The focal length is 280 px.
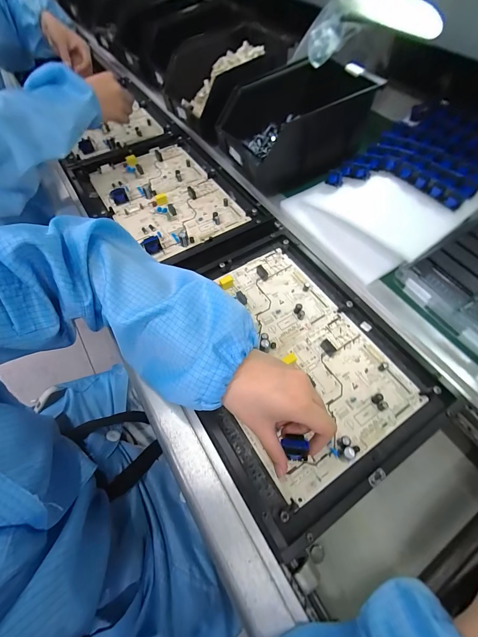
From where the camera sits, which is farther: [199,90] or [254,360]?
[199,90]

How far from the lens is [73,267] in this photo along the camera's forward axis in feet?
0.856

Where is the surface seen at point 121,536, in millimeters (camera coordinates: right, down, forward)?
(-148, 275, 349)

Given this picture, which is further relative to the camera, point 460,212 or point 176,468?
point 460,212

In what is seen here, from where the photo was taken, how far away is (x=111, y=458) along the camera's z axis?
397 millimetres

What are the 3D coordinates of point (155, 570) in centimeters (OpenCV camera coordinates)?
(-10.6, 32.1, 35.2)

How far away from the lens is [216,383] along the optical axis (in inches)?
9.03

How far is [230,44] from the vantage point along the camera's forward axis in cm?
57.4

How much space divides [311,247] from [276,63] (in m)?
0.328

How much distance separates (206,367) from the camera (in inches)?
8.96

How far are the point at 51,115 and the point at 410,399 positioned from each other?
64.5 centimetres

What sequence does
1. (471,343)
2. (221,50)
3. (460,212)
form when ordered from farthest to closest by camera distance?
1. (221,50)
2. (460,212)
3. (471,343)

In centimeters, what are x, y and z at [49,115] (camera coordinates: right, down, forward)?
(-29.2, -31.2, 42.5)

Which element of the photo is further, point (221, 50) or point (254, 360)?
point (221, 50)

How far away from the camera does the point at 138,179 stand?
0.546 metres

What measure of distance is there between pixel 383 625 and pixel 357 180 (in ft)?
1.682

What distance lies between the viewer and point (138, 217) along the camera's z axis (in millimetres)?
490

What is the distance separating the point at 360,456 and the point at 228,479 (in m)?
0.142

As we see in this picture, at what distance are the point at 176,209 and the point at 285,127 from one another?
0.717 ft

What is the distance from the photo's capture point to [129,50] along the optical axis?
26.85 inches

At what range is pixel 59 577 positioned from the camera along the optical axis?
188mm

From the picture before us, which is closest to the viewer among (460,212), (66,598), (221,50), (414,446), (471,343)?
(66,598)

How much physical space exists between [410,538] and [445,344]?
24.1 centimetres
